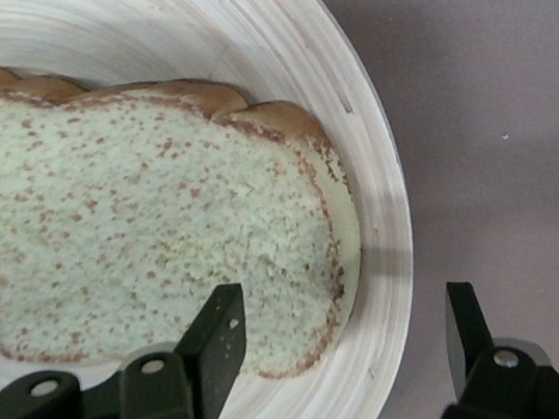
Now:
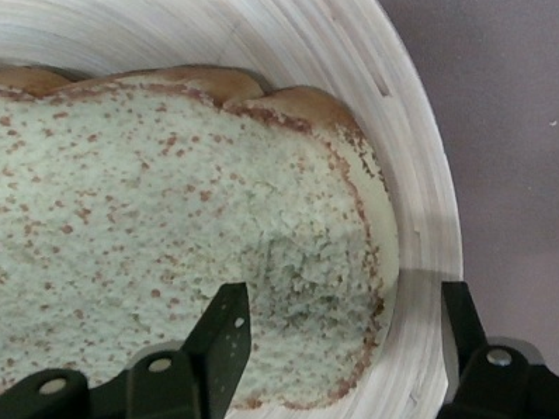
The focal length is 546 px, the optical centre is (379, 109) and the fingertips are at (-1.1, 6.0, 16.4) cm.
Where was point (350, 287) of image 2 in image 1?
[315, 274]
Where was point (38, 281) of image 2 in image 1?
[50, 262]
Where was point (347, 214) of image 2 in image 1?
[313, 212]
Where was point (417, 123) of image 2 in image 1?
[375, 136]
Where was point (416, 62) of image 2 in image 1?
[378, 85]
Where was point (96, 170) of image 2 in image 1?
[102, 168]
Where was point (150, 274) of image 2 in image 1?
[147, 258]
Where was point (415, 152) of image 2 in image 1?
[373, 160]
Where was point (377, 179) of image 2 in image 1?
[341, 183]
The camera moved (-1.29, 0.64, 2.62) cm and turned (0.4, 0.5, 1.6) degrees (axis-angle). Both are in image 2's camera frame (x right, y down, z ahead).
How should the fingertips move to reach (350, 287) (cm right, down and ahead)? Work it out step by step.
In image 1: (315, 274)
Lens distortion: small
With the camera's turn undone = (315, 274) rotated by (-0.4, -0.5, -1.6) degrees = (315, 280)
Shift in x = 315 - 350 = -35 px
Pixels from centre = 315 - 379 = -64 px
Depth = (focal length * move right - pixels from centre * move ahead) / shift = (546 * (-1.29) - (-64) * 2.62) / (-35) = (-704.34 - (-167.68)) / (-35) = -536.66 / (-35) = 15.3 cm
Right of the camera = (x - centre x) * depth / focal length = (350 - 379) * 15.3 / 546 = -0.8 cm
Down from the camera = (y - centre y) * depth / focal length = (287 - 109) * 15.3 / 546 = 5.0 cm
Offset = (right, down, depth) - fingertips = (-0.8, 5.0, 15.3) - (-1.1, 6.0, 16.4) = (0.3, -1.0, -1.1) cm
Between the fingers? maybe
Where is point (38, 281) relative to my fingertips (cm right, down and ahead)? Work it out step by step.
In image 1: (50, 262)
Lens distortion: small
With the camera's turn undone = (50, 262) rotated by (-0.4, -0.5, -1.6) degrees = (47, 276)
Shift in x = 47 - 38 = 9 px, too small to triangulate
Depth: about 17.6 cm
Right of the camera: about -11.2 cm
Down from the camera: about 5.6 cm
Offset = (right, down, depth) - fingertips = (-11.2, 5.6, 17.6) - (-1.1, 6.0, 16.4) = (-10.1, -0.4, 1.2) cm
Between the fingers? no
